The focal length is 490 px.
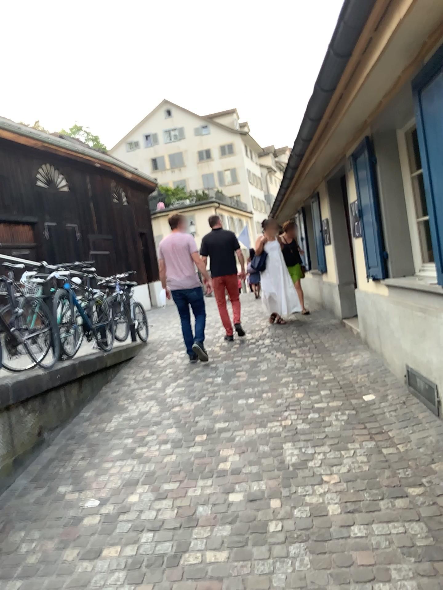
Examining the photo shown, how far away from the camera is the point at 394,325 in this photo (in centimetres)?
403

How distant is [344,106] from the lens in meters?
3.84

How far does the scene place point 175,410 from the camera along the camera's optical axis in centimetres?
445

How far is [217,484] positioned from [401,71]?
2.76 m

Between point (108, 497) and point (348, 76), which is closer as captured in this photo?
point (108, 497)

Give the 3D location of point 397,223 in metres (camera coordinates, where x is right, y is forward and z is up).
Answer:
(1.48, 4.18, 0.59)

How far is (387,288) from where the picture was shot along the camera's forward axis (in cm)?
411

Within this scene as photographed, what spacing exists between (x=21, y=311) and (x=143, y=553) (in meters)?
2.24

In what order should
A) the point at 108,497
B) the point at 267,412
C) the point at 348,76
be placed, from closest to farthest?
the point at 108,497 < the point at 348,76 < the point at 267,412

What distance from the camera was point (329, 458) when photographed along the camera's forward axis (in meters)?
3.13

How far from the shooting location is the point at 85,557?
96.7 inches

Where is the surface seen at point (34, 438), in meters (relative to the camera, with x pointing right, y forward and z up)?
(-1.50, 3.95, -1.16)

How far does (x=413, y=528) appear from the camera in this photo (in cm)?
234

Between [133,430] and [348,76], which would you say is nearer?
[348,76]

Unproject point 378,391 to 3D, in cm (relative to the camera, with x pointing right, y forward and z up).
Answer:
(130, 411, -82)

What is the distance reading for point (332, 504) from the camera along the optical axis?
8.59 ft

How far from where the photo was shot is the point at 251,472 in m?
3.09

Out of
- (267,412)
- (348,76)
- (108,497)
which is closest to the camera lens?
(108,497)

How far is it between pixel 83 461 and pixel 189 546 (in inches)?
58.4

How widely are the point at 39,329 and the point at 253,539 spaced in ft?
8.88

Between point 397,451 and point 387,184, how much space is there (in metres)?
2.27

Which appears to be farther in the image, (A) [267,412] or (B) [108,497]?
(A) [267,412]

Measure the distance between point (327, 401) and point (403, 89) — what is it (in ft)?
8.02
